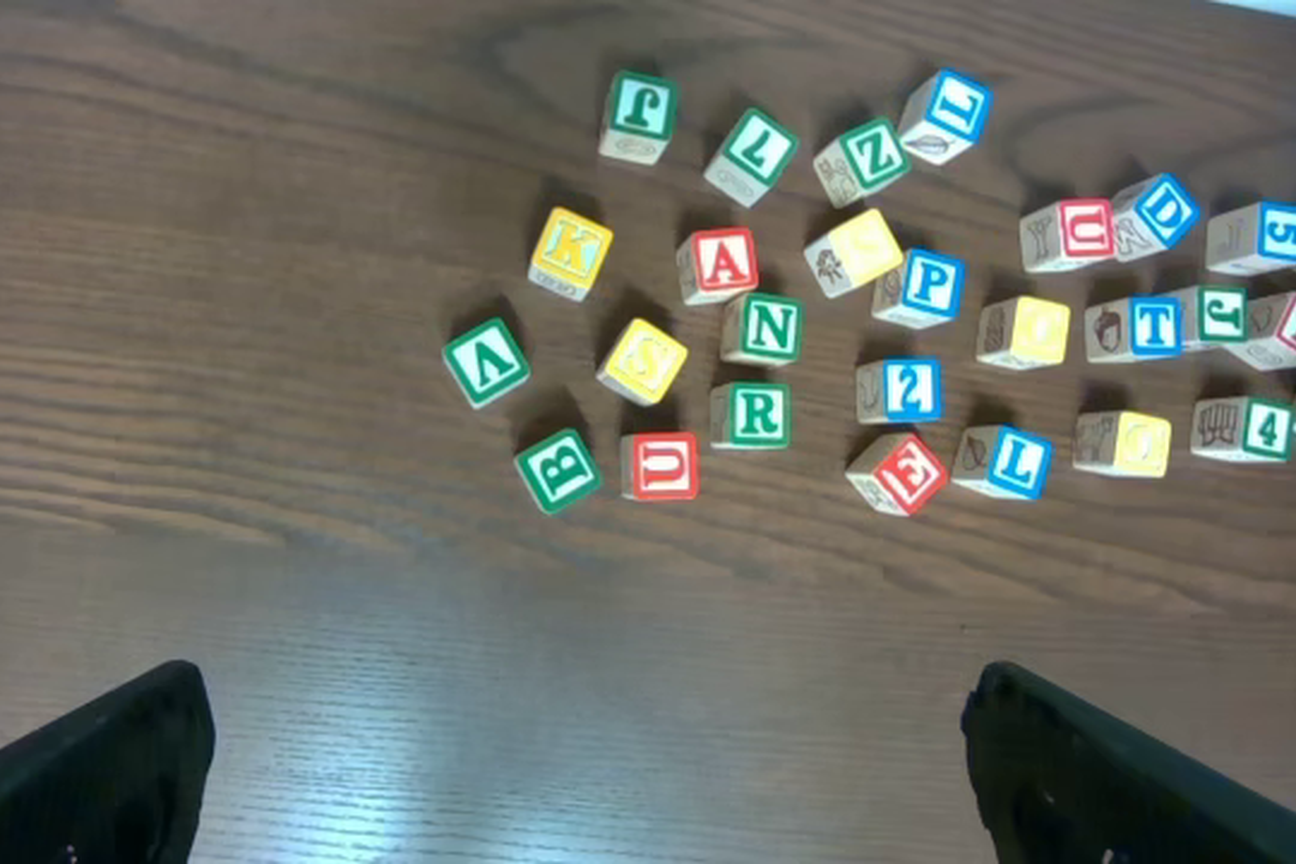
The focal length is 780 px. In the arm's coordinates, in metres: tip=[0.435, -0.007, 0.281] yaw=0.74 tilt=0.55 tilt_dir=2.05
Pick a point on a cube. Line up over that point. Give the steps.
Cube: pixel (750, 164)
Going straight down, the gripper lands at: (486, 545)
Error right in the image ≈ 0.120 m
Error up in the image ≈ 0.184 m
Image right, in the arm's axes = (cos(yaw), sin(yaw)) = (cos(0.74), sin(0.74)) = (0.738, 0.674)
Image up, in the arm's axes = (-sin(yaw), cos(yaw)) = (-0.674, 0.738)
Move = error right × image right + error up × image up = 0.120 × (0.738, 0.674) + 0.184 × (-0.674, 0.738) = (-0.035, 0.217) m
Goal = tip + move = (0.435, -0.007) + (-0.035, 0.217) = (0.400, 0.210) m
Distance to move = √((-0.035)² + 0.217²) = 0.220 m
Already lined up (within 0.02 m)? 0.220 ≥ 0.02, so no
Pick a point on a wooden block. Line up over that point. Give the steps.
Wooden block: pixel (642, 97)
Going straight down, the gripper lands at: (486, 545)
Error right in the image ≈ 0.068 m
Error up in the image ≈ 0.212 m
Image right, in the arm's axes = (cos(yaw), sin(yaw)) = (cos(0.74), sin(0.74)) = (0.738, 0.674)
Image up, in the arm's axes = (-sin(yaw), cos(yaw)) = (-0.674, 0.738)
Move = error right × image right + error up × image up = 0.068 × (0.738, 0.674) + 0.212 × (-0.674, 0.738) = (-0.093, 0.202) m
Goal = tip + move = (0.435, -0.007) + (-0.093, 0.202) = (0.342, 0.195) m
Distance to move = √((-0.093)² + 0.202²) = 0.222 m
Already lined up (within 0.02 m)? 0.222 ≥ 0.02, so no
